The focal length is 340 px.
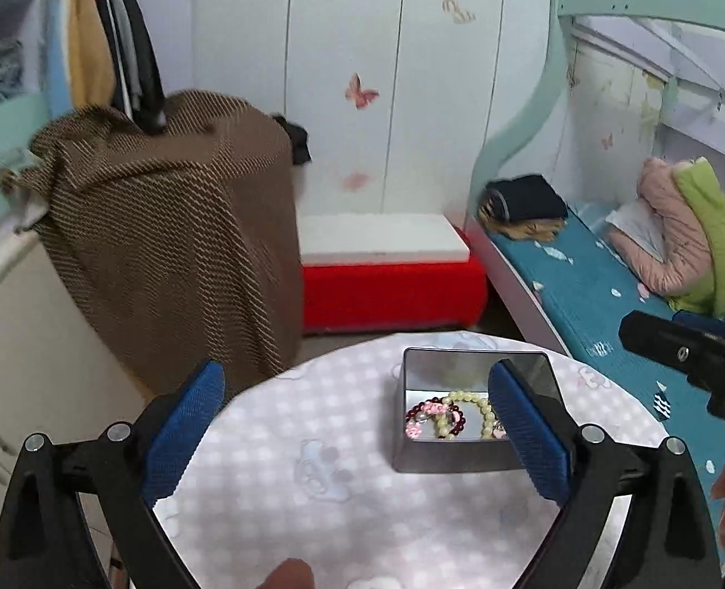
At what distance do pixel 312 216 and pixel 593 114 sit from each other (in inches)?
54.37

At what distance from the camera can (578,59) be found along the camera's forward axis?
0.978 meters

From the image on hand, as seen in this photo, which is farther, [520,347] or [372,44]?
[372,44]

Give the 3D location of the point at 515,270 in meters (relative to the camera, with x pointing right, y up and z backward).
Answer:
(0.519, 0.075, -1.070)

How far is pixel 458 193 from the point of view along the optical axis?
1.365 metres

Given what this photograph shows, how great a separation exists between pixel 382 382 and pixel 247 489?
0.176 meters

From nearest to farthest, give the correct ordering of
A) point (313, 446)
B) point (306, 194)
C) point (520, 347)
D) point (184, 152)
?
point (313, 446) < point (520, 347) < point (184, 152) < point (306, 194)

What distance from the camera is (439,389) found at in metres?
0.337

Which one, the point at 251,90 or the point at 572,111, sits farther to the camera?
the point at 572,111

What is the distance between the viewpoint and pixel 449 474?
26.9 cm

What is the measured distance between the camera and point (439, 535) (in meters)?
0.223

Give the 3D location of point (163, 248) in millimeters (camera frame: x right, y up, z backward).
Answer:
(-363, 78, -543)

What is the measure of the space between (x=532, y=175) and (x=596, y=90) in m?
0.576

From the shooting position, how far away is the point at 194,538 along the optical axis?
20.1 centimetres

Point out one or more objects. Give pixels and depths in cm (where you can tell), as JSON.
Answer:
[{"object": "grey metal tray", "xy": [412, 454], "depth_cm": 24.4}, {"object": "pale green bead bracelet", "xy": [462, 397]}, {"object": "dark red bead bracelet", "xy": [420, 412]}]

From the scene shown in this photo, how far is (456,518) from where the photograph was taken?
0.235 meters

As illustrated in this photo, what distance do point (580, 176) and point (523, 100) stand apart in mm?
514

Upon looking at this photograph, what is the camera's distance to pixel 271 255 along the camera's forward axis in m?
0.779
